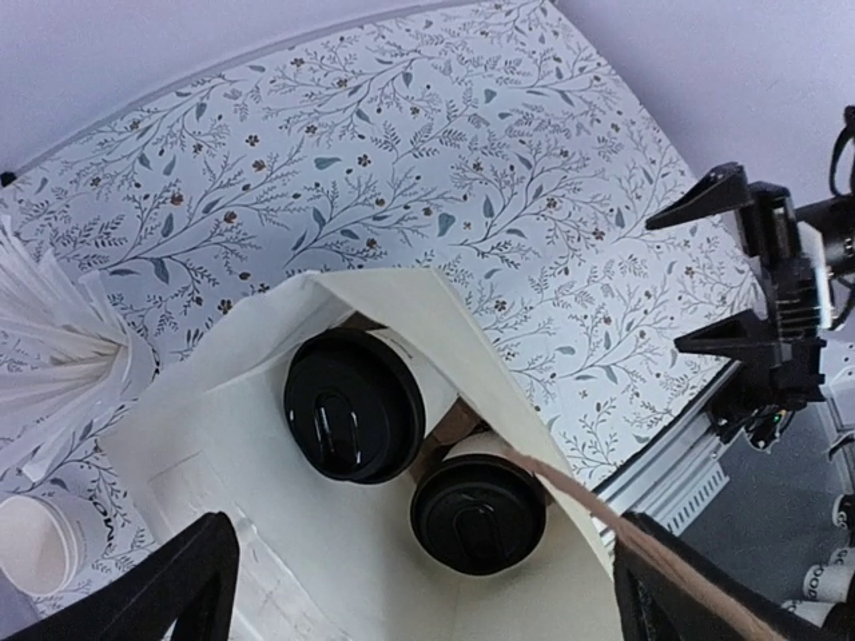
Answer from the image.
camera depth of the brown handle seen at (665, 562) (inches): 2.7
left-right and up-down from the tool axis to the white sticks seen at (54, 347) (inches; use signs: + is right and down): [-11.9, 2.4]
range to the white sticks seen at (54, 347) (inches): 11.3
